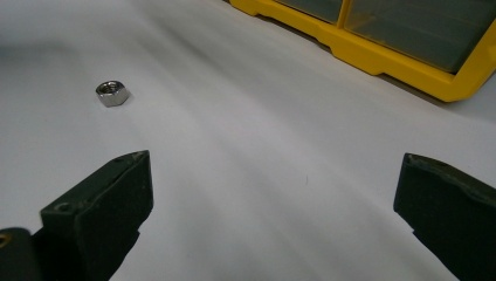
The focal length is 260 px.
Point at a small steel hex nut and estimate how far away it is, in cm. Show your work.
Pixel: (112, 93)
Edges: (102, 83), (122, 103)
Size in pixels = sqrt((122 - 102)^2 + (103 - 83)^2) = 28 px
Real size: about 2.3 cm
Distance from the camera = focal length * real size / size in pixels = 260 * 2.3 / 28 = 21.4 cm
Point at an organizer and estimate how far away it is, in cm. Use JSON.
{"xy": [422, 41], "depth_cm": 21.8}
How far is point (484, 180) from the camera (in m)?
0.166
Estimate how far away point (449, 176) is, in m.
0.065
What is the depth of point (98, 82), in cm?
24.1
